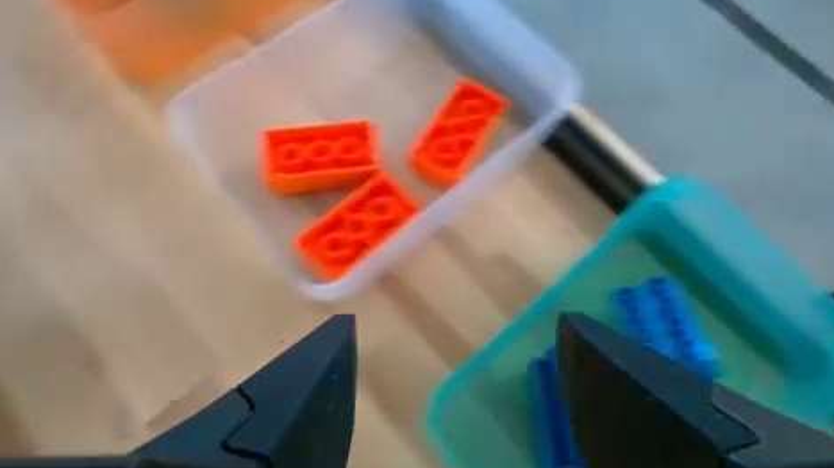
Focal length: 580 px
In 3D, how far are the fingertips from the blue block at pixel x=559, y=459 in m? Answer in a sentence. Right now, the blue block at pixel x=559, y=459 is 0.195 metres from the gripper tips.
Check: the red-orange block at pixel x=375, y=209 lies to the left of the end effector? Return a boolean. true
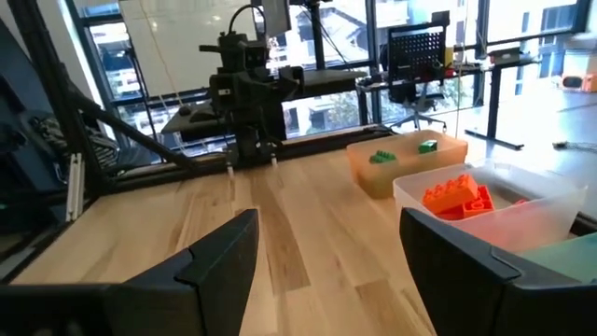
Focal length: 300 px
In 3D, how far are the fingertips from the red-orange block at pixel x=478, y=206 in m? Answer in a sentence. Right now, the red-orange block at pixel x=478, y=206 is 0.321 metres from the gripper tips.
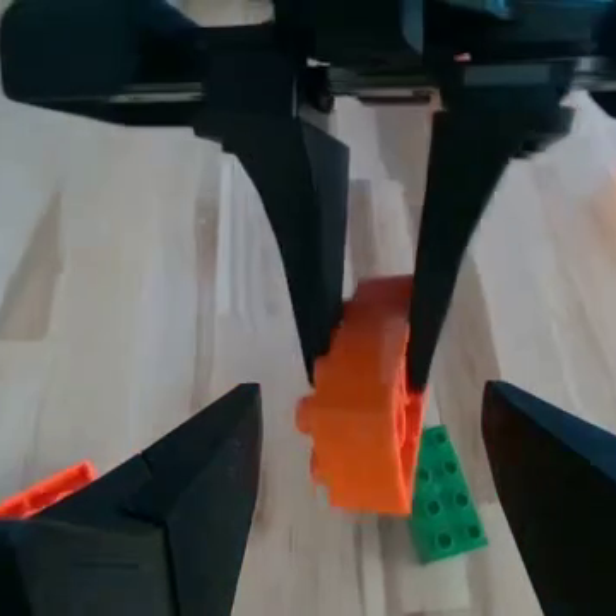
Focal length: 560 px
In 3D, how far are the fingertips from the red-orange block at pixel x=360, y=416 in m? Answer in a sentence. Right now, the red-orange block at pixel x=360, y=416 is 0.031 metres from the gripper tips.
